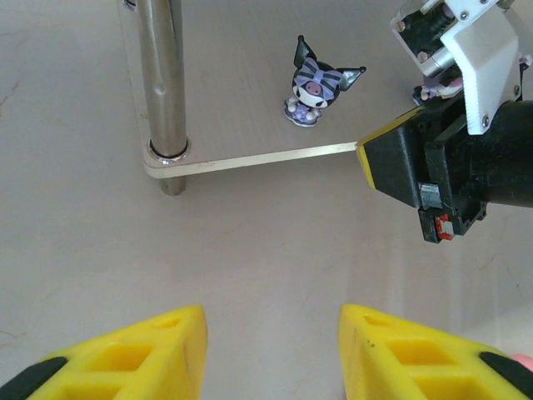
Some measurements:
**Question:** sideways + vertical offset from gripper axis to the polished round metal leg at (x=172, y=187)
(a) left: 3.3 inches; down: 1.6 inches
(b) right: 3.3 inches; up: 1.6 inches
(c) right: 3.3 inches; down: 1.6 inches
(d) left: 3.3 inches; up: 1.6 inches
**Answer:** (a) left: 3.3 inches; down: 1.6 inches

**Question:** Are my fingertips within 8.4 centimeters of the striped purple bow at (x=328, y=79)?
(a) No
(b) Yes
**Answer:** (a) No

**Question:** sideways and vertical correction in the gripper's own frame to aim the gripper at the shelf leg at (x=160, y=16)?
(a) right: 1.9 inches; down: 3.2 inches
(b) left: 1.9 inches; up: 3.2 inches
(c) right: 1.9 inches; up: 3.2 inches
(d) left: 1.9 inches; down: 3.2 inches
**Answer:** (b) left: 1.9 inches; up: 3.2 inches

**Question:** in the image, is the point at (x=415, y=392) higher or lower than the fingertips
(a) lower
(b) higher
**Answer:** (a) lower

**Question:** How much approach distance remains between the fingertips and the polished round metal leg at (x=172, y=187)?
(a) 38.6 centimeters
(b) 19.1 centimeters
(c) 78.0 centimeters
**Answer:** (b) 19.1 centimeters

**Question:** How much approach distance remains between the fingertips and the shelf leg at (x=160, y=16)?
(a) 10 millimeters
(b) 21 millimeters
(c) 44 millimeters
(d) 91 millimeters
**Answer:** (d) 91 millimeters

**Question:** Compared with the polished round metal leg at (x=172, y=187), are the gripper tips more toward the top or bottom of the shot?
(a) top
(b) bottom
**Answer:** (b) bottom

